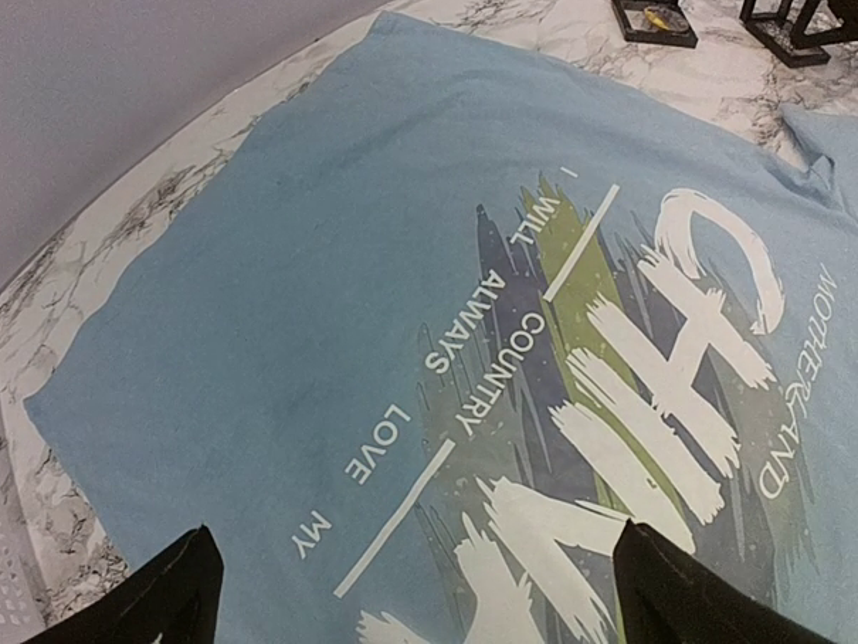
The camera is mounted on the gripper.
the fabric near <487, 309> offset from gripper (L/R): 1.5 inches to the right
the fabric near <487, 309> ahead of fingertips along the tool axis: 6.8 inches
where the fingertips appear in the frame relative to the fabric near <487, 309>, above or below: below
